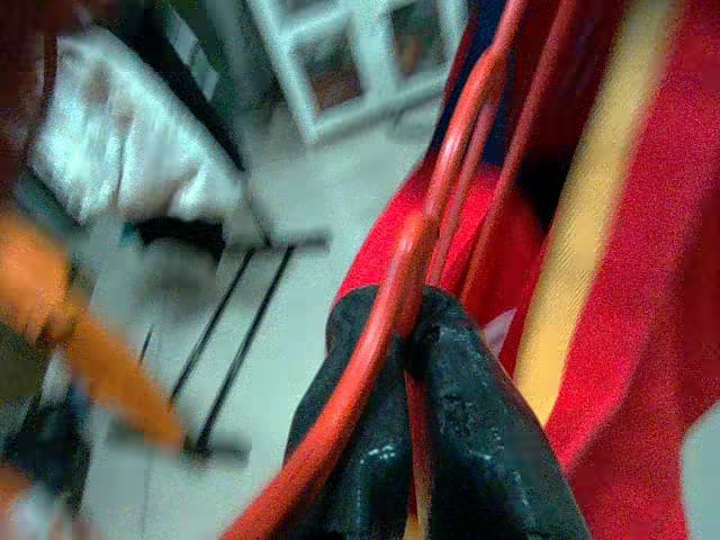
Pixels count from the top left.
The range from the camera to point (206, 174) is eighty-seven centimetres.
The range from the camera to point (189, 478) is ninety-five centimetres.
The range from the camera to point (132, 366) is eighty-nine centimetres.
